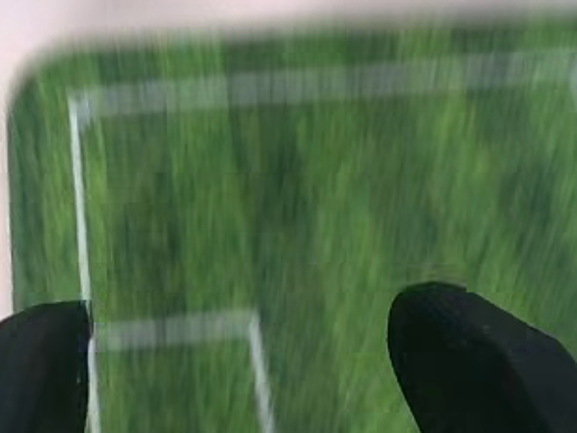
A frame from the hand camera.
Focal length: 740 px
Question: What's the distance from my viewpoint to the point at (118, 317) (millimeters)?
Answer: In camera coordinates, the point at (118, 317) has a depth of 147 millimeters.

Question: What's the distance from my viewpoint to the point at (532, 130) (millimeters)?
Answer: In camera coordinates, the point at (532, 130) has a depth of 172 millimeters.

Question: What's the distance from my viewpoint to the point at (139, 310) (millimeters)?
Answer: In camera coordinates, the point at (139, 310) has a depth of 147 millimeters.

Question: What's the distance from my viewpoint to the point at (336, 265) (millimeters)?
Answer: In camera coordinates, the point at (336, 265) has a depth of 156 millimeters.

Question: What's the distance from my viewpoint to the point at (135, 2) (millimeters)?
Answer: In camera coordinates, the point at (135, 2) has a depth of 178 millimeters.

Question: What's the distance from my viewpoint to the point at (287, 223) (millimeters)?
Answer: In camera coordinates, the point at (287, 223) has a depth of 158 millimeters.

